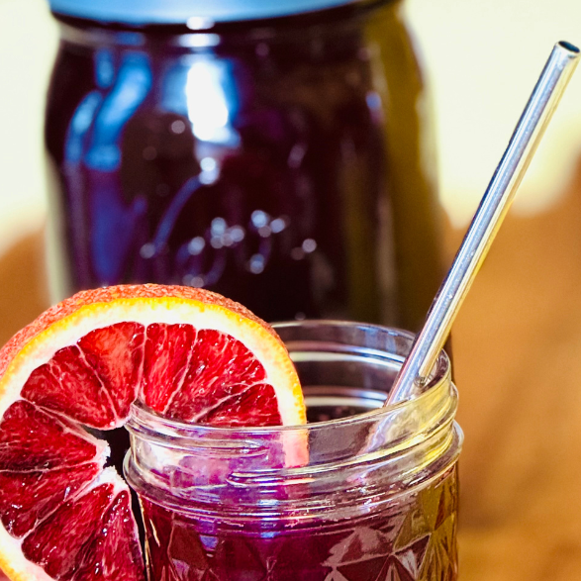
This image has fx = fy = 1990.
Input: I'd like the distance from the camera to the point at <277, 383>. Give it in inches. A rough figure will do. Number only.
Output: 16
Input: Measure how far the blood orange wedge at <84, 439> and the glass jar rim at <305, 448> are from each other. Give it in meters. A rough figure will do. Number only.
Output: 0.05
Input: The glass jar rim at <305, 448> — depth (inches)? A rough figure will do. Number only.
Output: 16
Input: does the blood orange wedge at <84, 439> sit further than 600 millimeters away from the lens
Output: No.
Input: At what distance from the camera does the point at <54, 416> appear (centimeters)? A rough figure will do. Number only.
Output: 42
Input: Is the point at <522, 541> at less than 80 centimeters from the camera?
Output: Yes.
